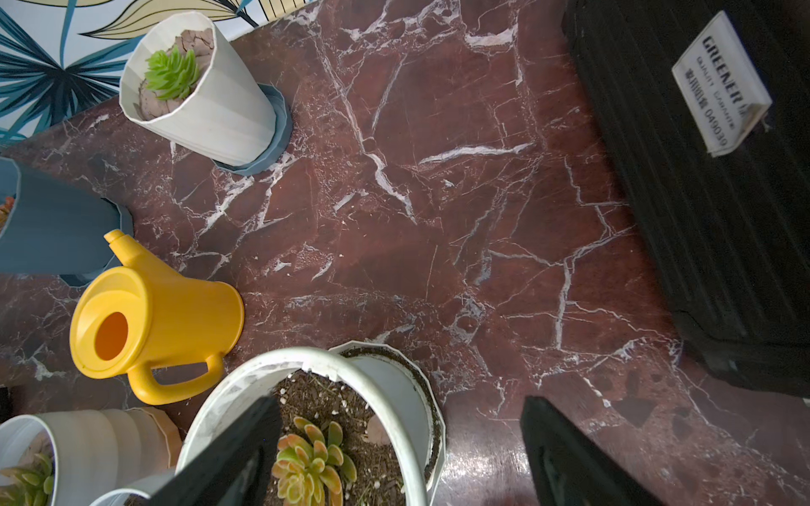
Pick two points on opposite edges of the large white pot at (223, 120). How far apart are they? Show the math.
Real size ≈ 12.1 cm
Edge pixels: (177, 143), (228, 42)
Apparent size = √((228 − 177)² + (143 − 42)²) = 113 px
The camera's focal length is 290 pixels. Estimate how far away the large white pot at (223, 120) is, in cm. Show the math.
Distance = focal length × real size ÷ apparent size = 290 × 12.1 ÷ 113 = 31.1 cm
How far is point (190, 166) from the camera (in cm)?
45.0
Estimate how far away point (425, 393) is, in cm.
29.2
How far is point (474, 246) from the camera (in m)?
0.32
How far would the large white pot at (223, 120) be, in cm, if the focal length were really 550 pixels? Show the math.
Distance = focal length × real size ÷ apparent size = 550 × 12.1 ÷ 113 = 58.9 cm
